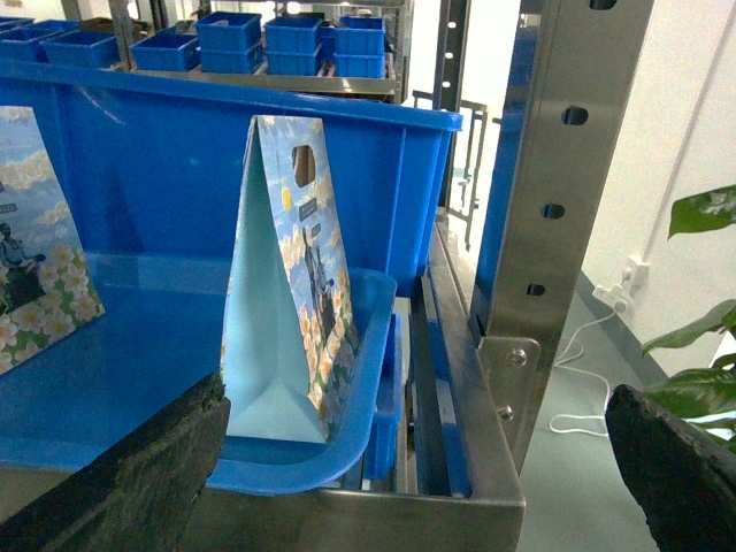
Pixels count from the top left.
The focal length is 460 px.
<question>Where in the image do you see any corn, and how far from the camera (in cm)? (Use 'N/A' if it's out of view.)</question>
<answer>N/A</answer>
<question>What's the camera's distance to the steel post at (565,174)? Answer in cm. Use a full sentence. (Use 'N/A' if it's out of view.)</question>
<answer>From where the picture was taken, the steel post at (565,174) is about 24.1 cm away.</answer>
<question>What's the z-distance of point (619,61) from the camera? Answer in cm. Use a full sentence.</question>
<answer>Seen from the camera, point (619,61) lies at a depth of 21.4 cm.</answer>
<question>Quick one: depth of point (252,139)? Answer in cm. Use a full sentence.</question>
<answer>Point (252,139) has a depth from the camera of 18.5 cm.</answer>
